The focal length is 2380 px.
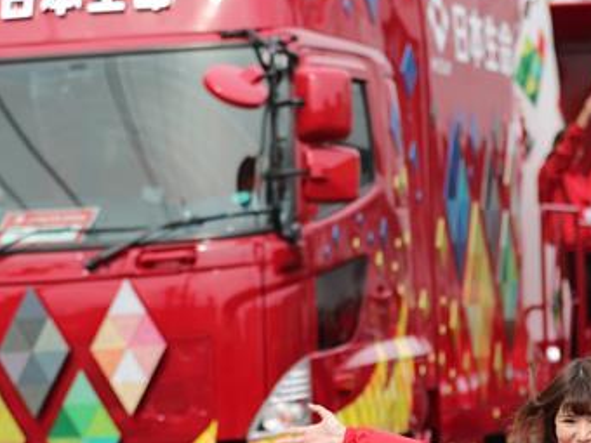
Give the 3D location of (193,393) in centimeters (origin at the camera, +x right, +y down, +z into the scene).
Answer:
(-43, 73, 1015)

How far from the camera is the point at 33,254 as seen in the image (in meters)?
10.3

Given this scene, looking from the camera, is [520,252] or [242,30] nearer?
[242,30]

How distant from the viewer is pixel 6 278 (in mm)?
10276

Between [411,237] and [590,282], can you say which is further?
[590,282]

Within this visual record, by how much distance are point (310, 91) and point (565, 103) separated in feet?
19.7

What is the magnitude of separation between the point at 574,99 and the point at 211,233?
611 centimetres

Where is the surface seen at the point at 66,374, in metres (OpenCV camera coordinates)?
(-0.97, 0.65, 10.23)

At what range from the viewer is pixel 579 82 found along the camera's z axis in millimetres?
15818

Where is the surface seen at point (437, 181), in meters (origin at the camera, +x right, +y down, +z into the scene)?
(0.70, -0.20, 11.81)

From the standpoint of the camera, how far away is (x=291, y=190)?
10.2 metres

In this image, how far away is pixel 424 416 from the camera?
11.6 m

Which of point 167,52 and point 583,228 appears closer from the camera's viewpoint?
point 167,52

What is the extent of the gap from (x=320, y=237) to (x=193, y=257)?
63 centimetres

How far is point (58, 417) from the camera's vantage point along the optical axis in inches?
403

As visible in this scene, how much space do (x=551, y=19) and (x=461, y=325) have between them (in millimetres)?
3982

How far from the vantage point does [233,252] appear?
1012 centimetres

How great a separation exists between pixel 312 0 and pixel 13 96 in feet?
4.60

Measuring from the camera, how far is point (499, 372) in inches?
499

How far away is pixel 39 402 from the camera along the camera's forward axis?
33.6 ft

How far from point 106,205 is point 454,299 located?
239 cm
